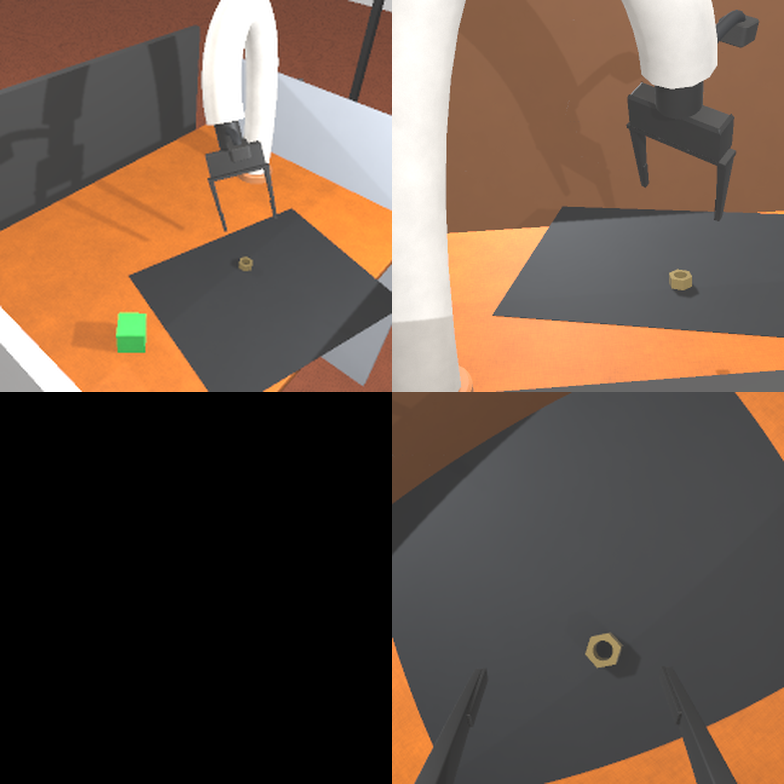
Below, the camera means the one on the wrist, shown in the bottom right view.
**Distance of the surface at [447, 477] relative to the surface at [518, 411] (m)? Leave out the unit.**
0.450

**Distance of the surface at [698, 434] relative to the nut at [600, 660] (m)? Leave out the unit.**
0.216

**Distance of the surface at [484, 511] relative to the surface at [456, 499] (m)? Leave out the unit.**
0.039

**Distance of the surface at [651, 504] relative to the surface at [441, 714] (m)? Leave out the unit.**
0.286

